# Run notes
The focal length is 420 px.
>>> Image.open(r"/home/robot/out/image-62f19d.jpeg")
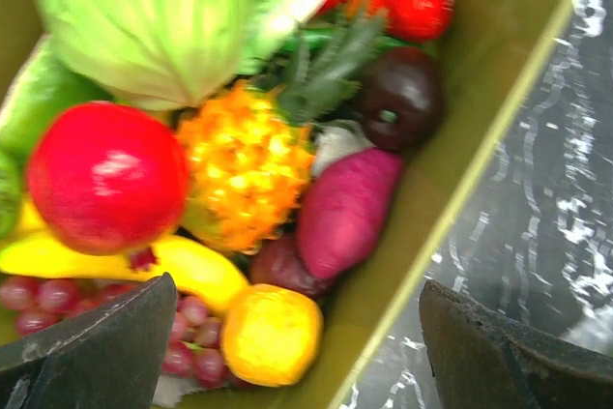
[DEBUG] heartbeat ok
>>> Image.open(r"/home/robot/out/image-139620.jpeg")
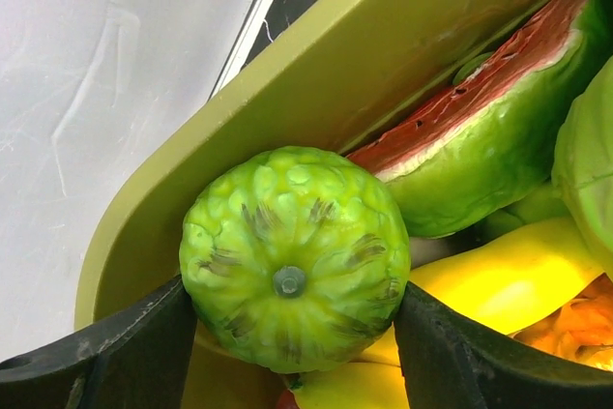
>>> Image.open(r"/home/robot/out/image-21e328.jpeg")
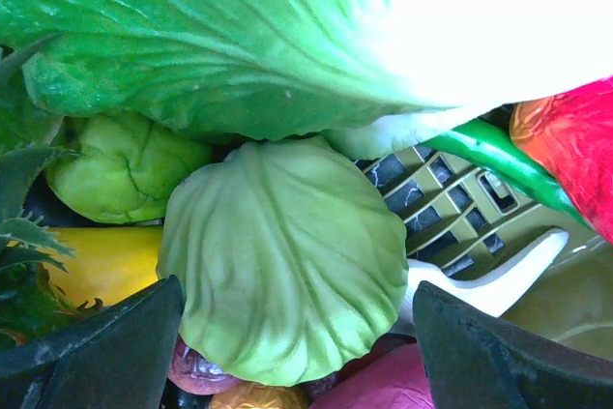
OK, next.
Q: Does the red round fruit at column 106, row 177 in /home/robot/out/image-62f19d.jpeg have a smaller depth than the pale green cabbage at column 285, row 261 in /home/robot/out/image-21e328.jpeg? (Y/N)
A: N.
